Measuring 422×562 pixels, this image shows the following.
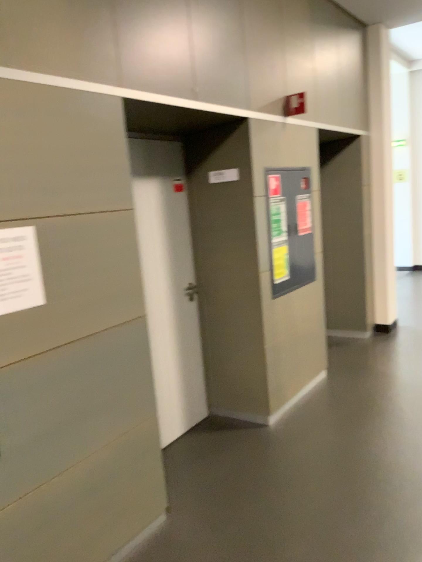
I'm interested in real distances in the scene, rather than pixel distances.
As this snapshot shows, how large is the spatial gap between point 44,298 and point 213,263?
1.70 m

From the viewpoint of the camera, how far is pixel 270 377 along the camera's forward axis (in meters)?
3.26

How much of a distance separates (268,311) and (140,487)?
1436mm

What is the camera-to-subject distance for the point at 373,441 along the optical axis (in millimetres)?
2969

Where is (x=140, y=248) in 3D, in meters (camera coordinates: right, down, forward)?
(-0.42, -0.16, 2.85)

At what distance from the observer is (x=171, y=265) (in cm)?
314

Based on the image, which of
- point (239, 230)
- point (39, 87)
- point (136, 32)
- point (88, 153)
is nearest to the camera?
point (39, 87)

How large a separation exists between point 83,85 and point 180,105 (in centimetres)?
63

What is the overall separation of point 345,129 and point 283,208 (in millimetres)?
1385

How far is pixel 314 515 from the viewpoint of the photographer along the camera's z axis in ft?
7.71

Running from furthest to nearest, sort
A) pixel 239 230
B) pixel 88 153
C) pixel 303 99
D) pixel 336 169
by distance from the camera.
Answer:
pixel 336 169 > pixel 303 99 > pixel 239 230 > pixel 88 153

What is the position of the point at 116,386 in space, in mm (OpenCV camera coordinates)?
(-415, 495, 2094)

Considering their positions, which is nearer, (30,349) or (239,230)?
(30,349)

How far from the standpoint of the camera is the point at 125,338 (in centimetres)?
213

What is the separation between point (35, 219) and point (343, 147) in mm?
3740

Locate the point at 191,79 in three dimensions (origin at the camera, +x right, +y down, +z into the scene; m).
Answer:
(-0.10, -1.02, 2.46)

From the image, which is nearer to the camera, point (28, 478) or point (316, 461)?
point (28, 478)

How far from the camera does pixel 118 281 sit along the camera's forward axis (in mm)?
2084

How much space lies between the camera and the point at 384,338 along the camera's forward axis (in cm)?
494

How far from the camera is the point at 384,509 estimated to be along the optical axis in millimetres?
2363

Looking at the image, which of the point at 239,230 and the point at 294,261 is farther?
the point at 294,261

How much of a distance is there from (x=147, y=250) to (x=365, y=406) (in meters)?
1.96

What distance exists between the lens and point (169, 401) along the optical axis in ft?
10.3
